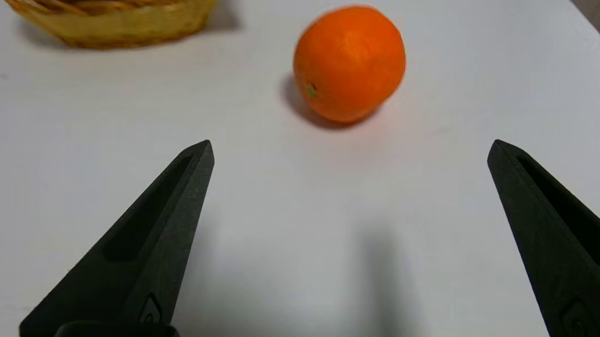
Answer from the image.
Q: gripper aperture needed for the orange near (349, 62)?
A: 7 cm
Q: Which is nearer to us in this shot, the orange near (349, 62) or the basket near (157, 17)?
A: the orange
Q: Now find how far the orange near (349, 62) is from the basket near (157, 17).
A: 18 cm
